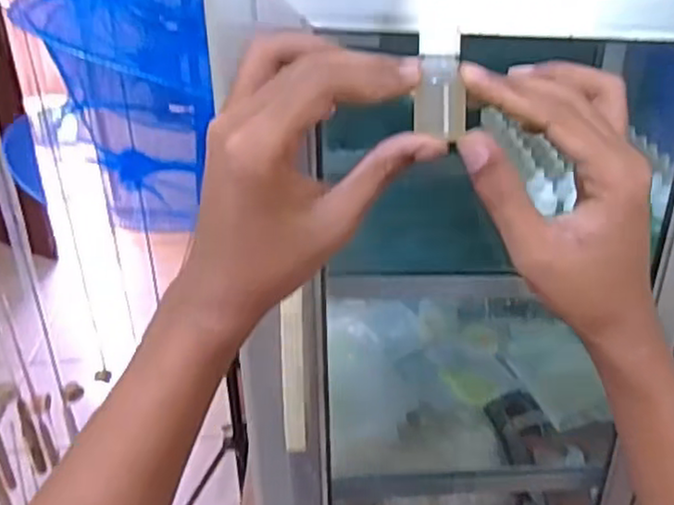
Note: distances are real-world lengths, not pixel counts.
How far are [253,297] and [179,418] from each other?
6.5 centimetres

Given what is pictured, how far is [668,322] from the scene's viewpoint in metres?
0.454

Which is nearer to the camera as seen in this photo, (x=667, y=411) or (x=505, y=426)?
(x=667, y=411)

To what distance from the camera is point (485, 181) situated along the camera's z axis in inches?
11.13

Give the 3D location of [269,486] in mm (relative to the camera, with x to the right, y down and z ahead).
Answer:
(-49, 184, 534)

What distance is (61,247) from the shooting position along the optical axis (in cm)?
118.5

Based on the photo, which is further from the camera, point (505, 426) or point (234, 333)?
point (505, 426)

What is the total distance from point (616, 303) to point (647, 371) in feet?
0.125

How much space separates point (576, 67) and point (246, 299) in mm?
188

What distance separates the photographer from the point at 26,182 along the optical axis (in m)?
1.102

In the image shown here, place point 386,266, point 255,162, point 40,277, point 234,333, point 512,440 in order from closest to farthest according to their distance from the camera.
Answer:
point 255,162 → point 234,333 → point 512,440 → point 386,266 → point 40,277

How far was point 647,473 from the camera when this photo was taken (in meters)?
0.314

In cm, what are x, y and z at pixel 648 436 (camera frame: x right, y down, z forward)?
(15.4, 9.1, 30.5)

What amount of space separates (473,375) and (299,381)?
0.276 m

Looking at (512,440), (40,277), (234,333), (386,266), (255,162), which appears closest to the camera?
(255,162)

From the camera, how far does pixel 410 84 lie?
0.925ft

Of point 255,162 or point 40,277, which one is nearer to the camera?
point 255,162

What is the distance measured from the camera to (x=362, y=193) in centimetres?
29.7

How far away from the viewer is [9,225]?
1.106 m

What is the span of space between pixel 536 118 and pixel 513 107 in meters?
0.012

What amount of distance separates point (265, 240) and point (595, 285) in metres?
0.146

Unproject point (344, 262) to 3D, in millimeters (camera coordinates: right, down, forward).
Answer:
(14, 12, 823)

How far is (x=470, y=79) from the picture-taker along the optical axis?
0.931 ft
